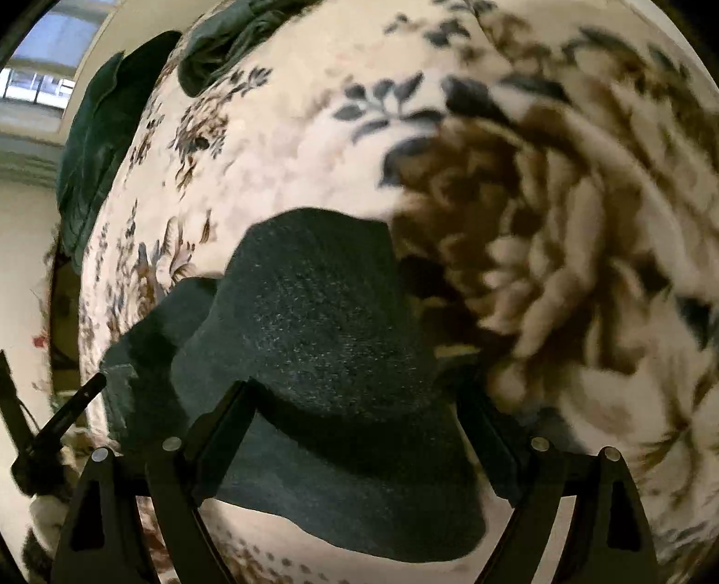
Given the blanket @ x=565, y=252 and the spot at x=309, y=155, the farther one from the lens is the spot at x=309, y=155.
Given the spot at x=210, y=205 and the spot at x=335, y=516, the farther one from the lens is the spot at x=210, y=205.
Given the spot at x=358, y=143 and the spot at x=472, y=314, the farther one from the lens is the spot at x=358, y=143.
